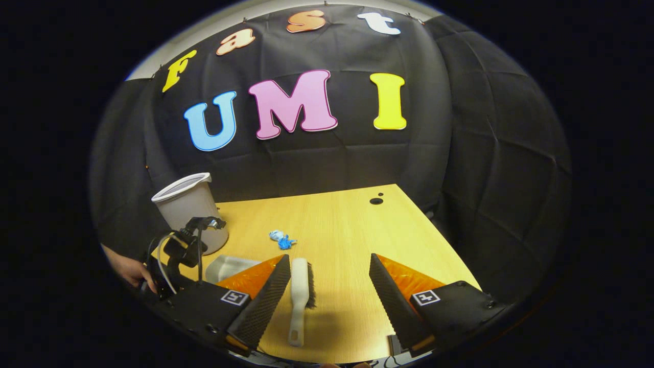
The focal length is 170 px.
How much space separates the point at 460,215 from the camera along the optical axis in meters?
0.64

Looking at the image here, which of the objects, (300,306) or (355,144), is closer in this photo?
(300,306)

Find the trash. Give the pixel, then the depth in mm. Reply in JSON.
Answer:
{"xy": [282, 239], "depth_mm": 463}

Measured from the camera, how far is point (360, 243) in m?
0.45

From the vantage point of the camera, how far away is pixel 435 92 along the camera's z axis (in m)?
0.51

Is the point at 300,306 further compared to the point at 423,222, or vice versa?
the point at 423,222

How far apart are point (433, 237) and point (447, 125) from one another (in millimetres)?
615

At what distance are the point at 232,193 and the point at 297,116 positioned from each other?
21.06 inches

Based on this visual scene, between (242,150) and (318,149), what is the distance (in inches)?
13.30

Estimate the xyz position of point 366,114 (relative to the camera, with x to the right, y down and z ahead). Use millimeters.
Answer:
(152, -335, 581)

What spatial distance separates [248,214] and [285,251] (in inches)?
12.52

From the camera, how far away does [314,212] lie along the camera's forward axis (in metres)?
0.63

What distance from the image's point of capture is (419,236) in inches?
16.54

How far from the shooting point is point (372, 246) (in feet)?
1.40

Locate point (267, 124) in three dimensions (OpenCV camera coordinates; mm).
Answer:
(-241, -290, 581)

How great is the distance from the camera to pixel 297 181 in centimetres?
72.0

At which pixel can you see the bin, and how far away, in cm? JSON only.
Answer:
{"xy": [191, 204], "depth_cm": 33.4}

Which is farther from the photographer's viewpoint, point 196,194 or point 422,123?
point 422,123

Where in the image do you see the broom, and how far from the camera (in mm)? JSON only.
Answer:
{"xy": [299, 296], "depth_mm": 241}

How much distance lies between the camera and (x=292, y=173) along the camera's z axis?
69.8 cm
